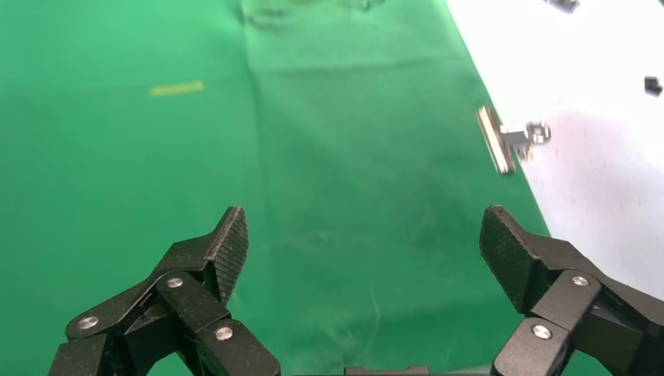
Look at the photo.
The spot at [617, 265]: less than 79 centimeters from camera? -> yes
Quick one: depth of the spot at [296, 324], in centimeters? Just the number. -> 29.8
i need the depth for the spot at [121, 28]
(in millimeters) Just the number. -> 427
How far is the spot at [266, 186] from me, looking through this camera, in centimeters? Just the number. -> 35.2
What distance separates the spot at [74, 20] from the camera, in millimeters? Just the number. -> 428
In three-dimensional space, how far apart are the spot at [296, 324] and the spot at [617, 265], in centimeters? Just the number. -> 32.7
